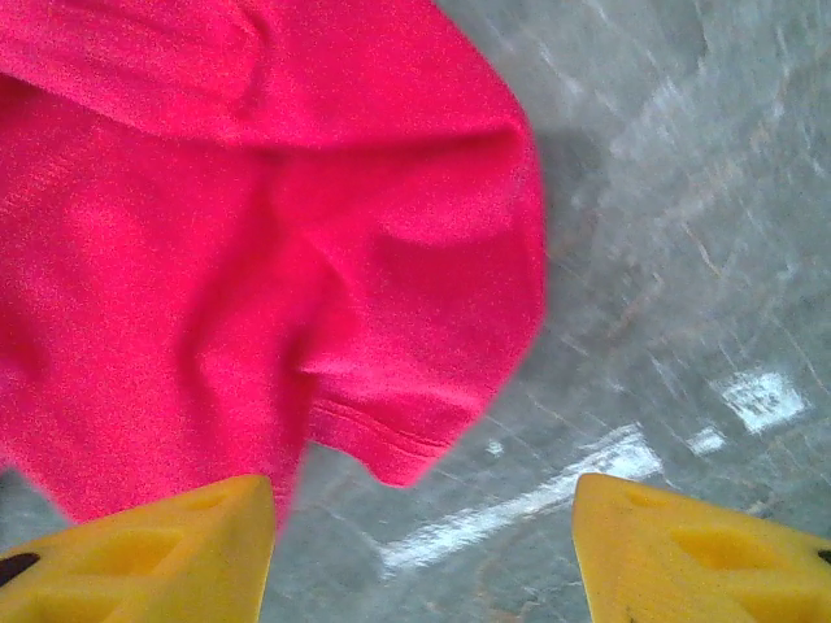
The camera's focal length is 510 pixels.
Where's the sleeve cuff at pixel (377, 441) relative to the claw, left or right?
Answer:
left
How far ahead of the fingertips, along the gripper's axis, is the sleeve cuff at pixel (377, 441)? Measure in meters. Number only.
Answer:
0.050
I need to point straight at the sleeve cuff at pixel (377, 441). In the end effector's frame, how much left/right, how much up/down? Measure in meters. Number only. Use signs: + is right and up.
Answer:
-0.013, -0.029
